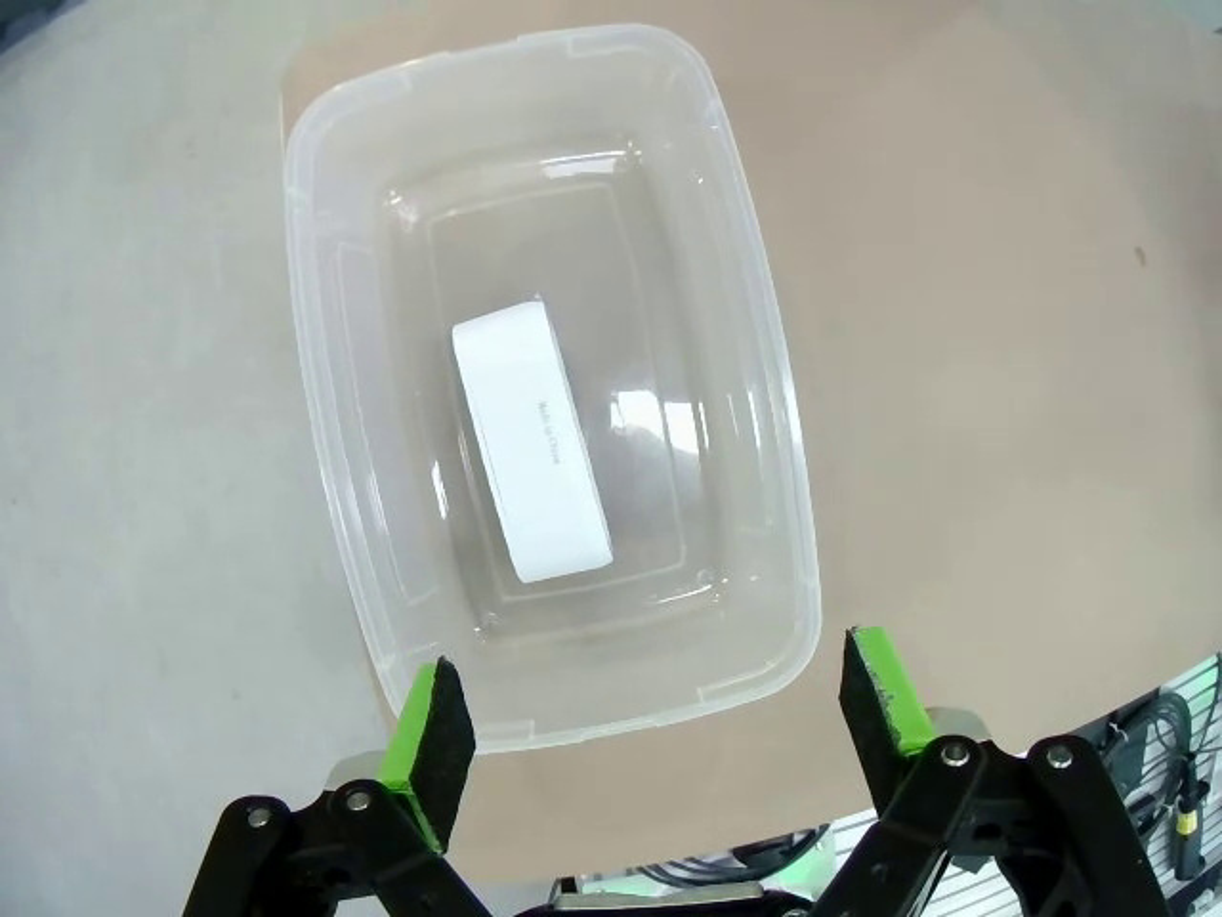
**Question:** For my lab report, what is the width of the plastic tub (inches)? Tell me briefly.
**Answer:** About 8.5 in across.

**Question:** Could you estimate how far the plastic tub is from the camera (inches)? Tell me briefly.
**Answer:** I'd estimate 15.3 in.

